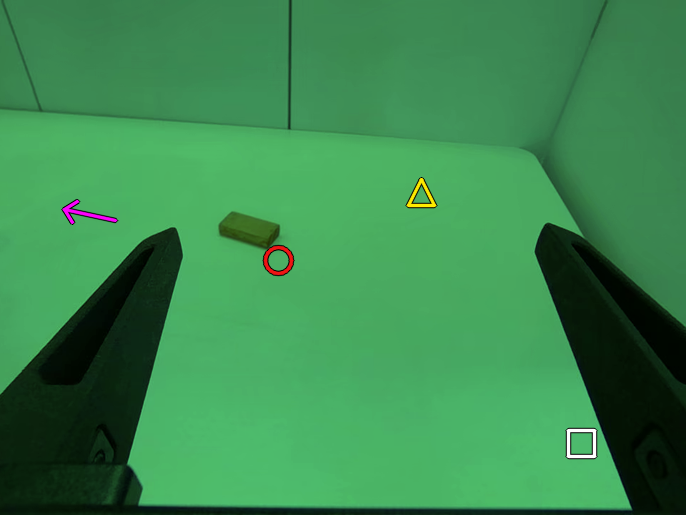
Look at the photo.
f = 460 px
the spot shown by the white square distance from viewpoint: 33.1 centimetres
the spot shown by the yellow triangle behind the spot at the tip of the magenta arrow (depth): 8.3 centimetres
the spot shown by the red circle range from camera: 45.6 centimetres
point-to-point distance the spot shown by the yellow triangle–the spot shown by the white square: 33.0 centimetres
